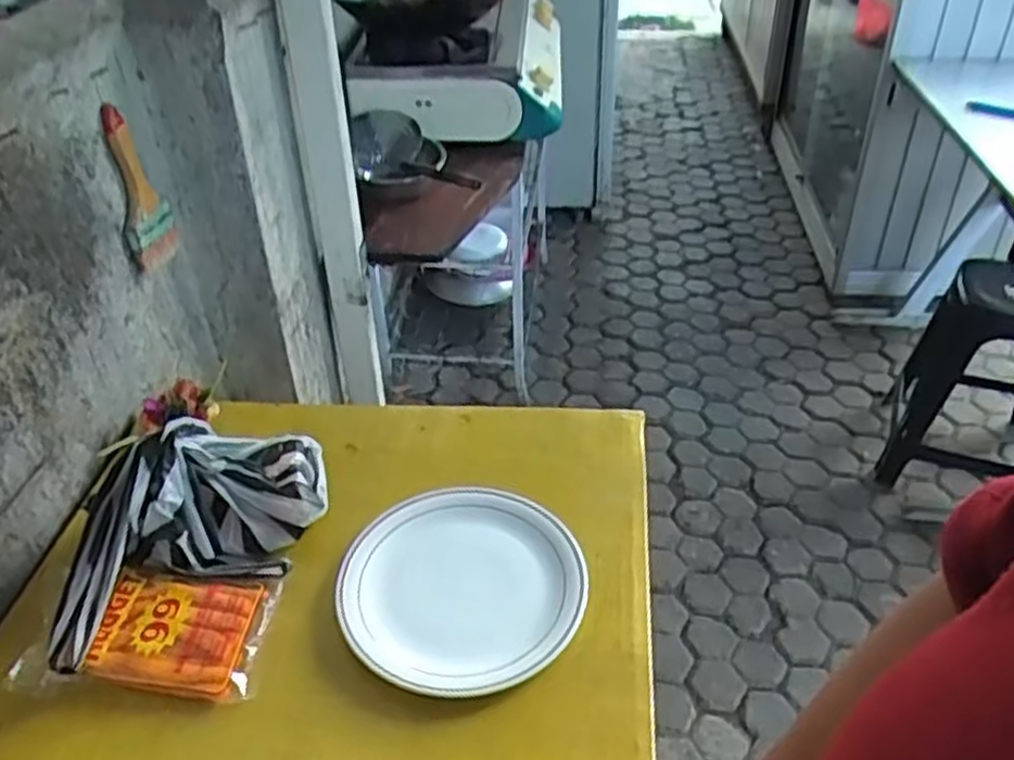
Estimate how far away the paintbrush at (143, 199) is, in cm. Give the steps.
Edges: (112, 103), (150, 272)
Actual span across the view ≈ 20.1 cm
Apparent span = sqrt((150 - 112)^2 + (272 - 103)^2) = 173 px
Focal length ≈ 820 px
Distance from the camera = focal length * actual span / apparent span = 820 * 20.1 / 173 = 95.3 cm
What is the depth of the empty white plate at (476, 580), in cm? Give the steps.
Edges: (334, 592), (589, 592)
Actual span across the view ≈ 23.0 cm
Apparent span = 589 - 334 = 255 px
Distance from the camera = focal length * actual span / apparent span = 820 * 23.0 / 255 = 74.0 cm
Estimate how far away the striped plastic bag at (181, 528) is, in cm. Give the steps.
Edges: (49, 630), (328, 499)
Actual span across the view ≈ 28.5 cm
Apparent span = sqrt((328 - 49)^2 + (630 - 499)^2) = 308 px
Distance from the camera = focal length * actual span / apparent span = 820 * 28.5 / 308 = 75.9 cm
